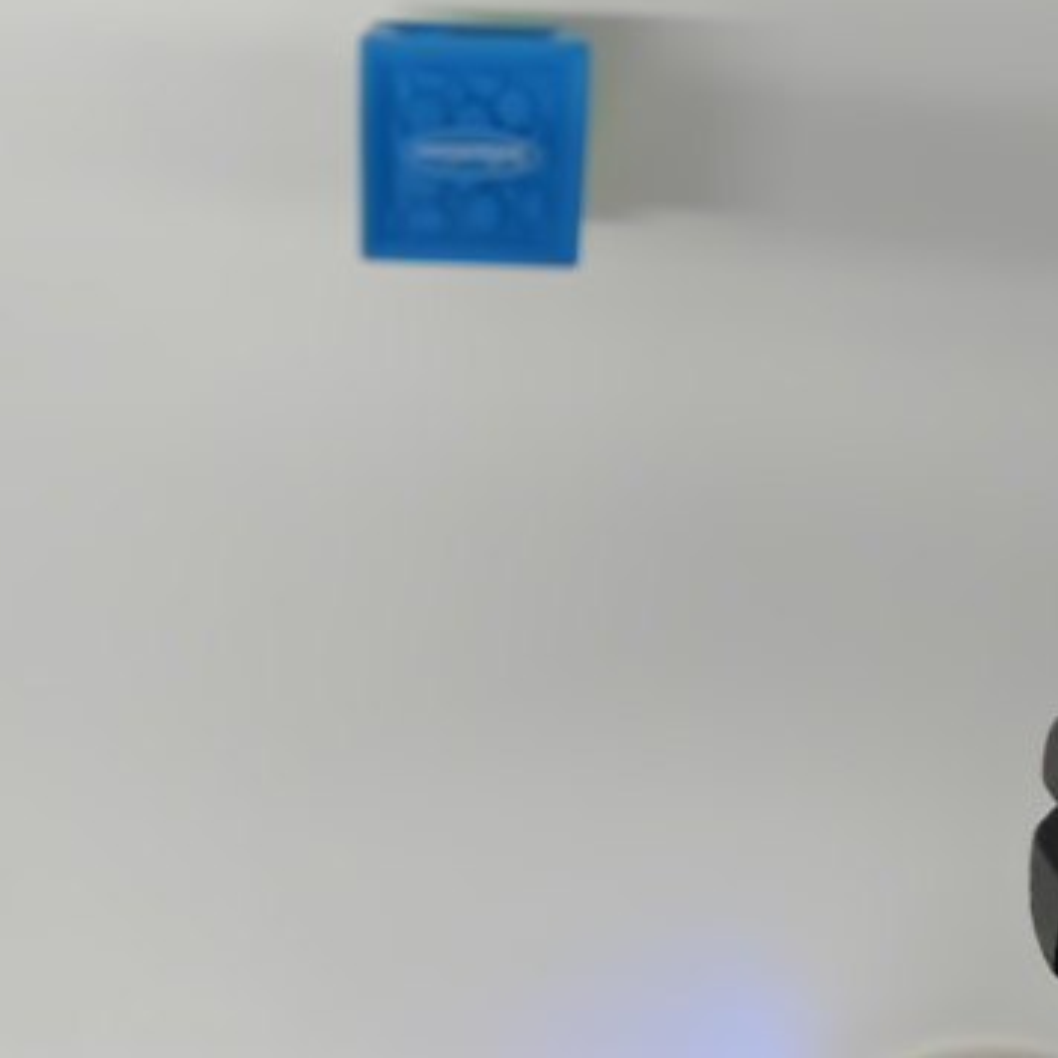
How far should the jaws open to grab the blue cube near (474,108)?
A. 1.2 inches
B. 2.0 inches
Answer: B
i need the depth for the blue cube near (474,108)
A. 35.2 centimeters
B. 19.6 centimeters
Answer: A
